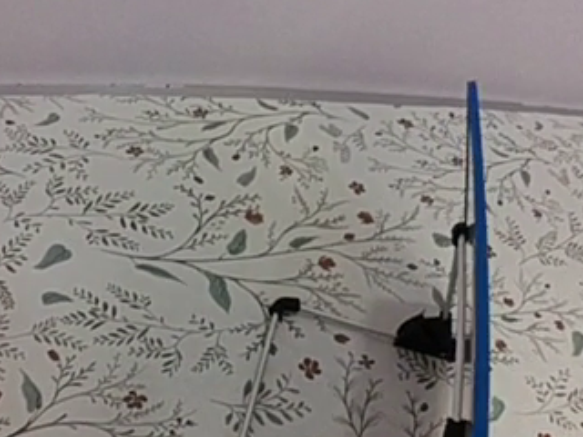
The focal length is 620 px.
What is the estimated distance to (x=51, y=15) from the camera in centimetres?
55.5

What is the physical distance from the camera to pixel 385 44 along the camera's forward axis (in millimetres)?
701

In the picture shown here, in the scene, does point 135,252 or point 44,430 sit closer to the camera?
point 44,430

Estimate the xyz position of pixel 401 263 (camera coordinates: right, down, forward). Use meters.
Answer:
(0.097, 0.040, 0.541)

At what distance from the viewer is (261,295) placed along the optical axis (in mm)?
478

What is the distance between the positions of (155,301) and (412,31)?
1.469 ft

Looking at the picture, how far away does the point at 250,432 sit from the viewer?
396 mm

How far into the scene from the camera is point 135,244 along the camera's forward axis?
480 millimetres

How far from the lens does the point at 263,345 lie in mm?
446

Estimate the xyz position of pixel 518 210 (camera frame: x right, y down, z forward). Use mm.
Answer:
(244, -7, 639)

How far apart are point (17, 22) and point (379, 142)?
39.6cm

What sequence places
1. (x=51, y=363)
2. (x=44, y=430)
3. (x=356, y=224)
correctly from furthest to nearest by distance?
(x=356, y=224) → (x=51, y=363) → (x=44, y=430)

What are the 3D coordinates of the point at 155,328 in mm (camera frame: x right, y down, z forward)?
(-96, 79, 432)

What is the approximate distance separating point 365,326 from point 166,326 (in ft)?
0.50

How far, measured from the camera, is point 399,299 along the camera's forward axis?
1.676 feet

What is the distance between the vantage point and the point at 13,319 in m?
0.40

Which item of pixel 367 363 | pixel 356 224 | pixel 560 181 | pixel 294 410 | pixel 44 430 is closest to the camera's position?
pixel 44 430

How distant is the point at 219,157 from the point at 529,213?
1.103 ft

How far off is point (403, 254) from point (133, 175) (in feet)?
0.82

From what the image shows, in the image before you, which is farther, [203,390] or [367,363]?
[367,363]

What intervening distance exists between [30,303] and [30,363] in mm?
49

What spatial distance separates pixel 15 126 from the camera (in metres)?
0.54

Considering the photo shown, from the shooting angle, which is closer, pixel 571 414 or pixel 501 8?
pixel 571 414
